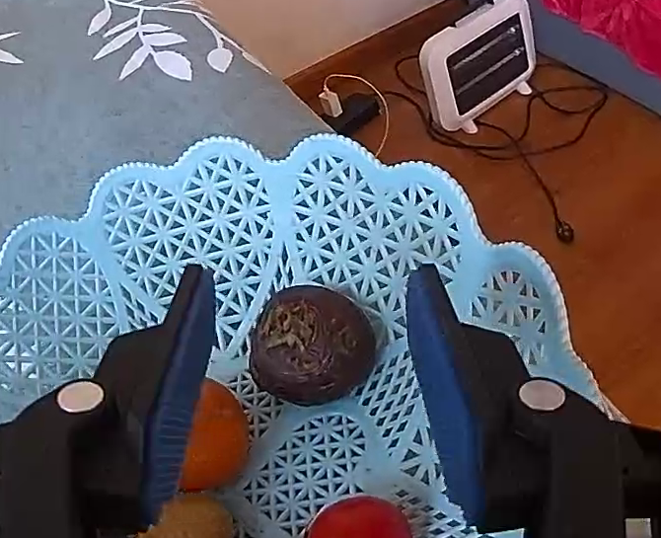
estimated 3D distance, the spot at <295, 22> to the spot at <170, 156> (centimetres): 122.0
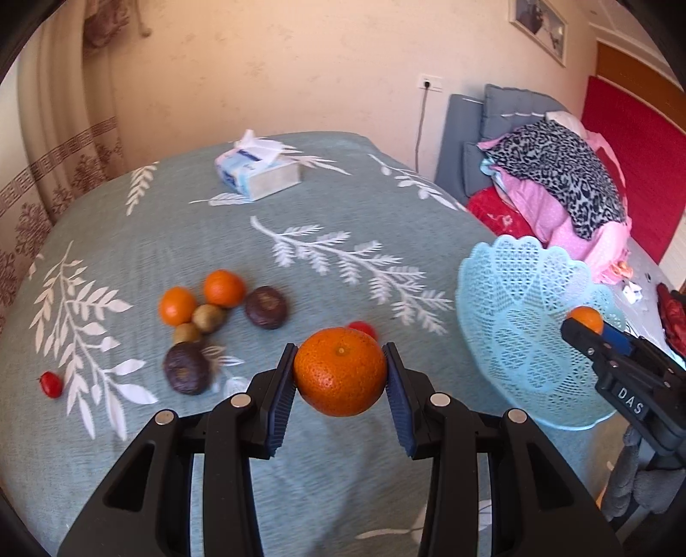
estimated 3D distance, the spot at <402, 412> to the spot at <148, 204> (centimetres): 47.8
